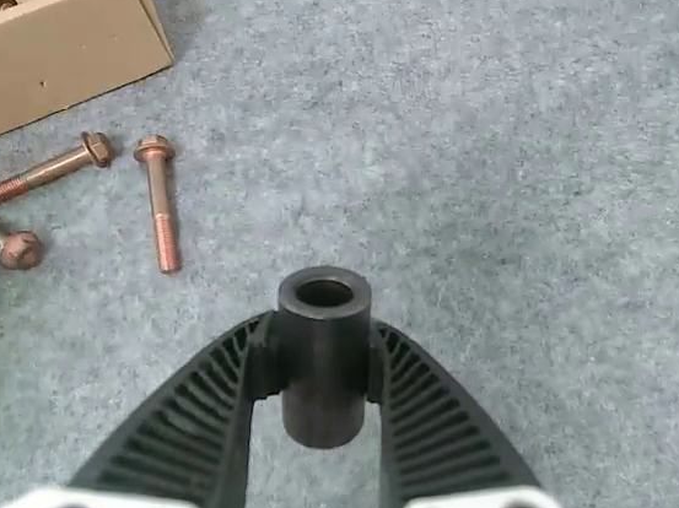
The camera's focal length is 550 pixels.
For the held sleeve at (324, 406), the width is 0.8 inches.
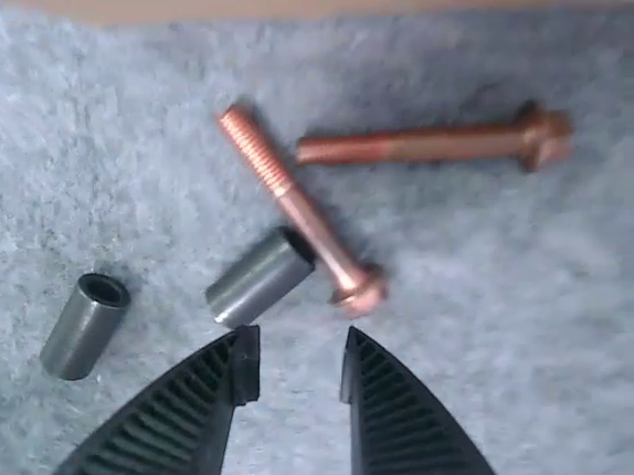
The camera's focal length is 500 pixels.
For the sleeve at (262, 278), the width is 0.7 inches.
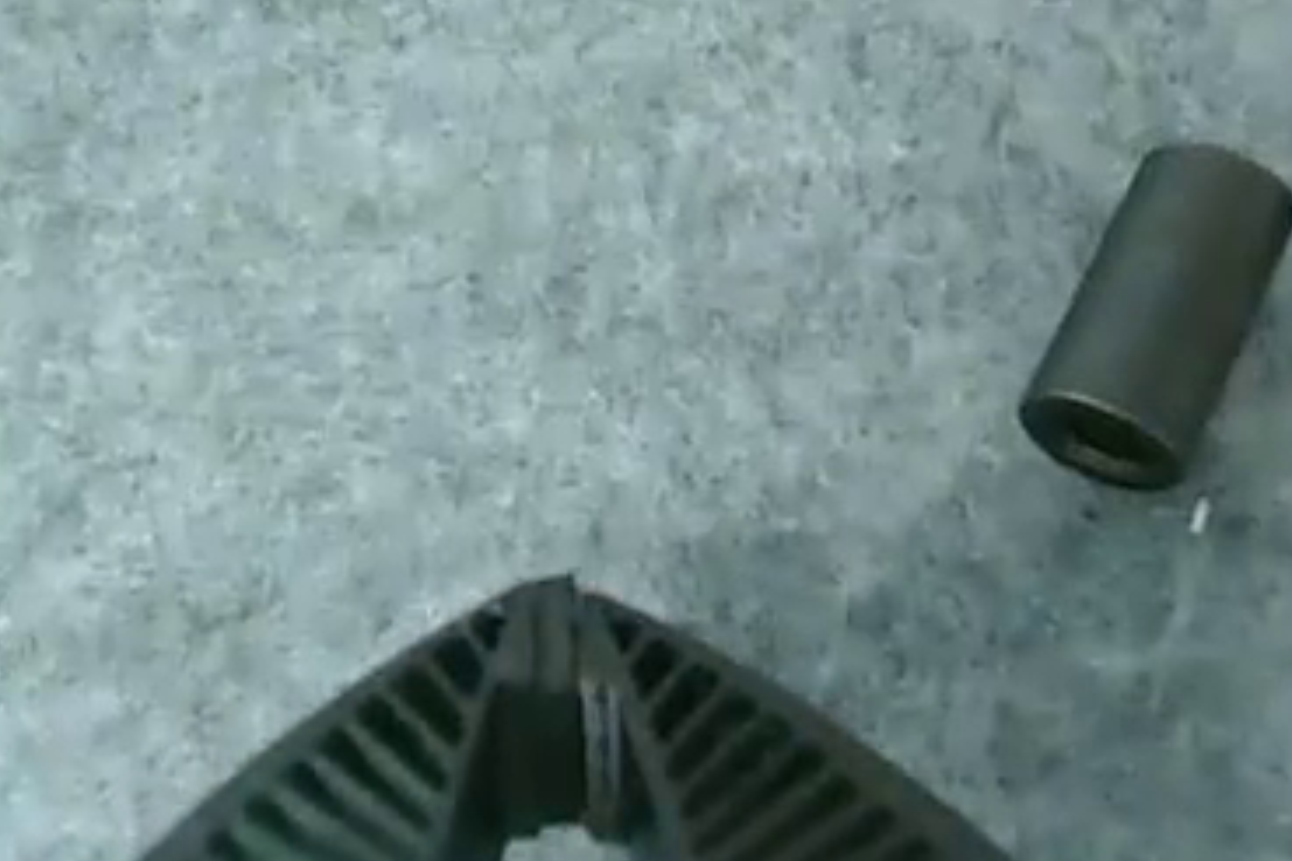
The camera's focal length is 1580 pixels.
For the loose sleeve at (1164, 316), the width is 0.7 inches.
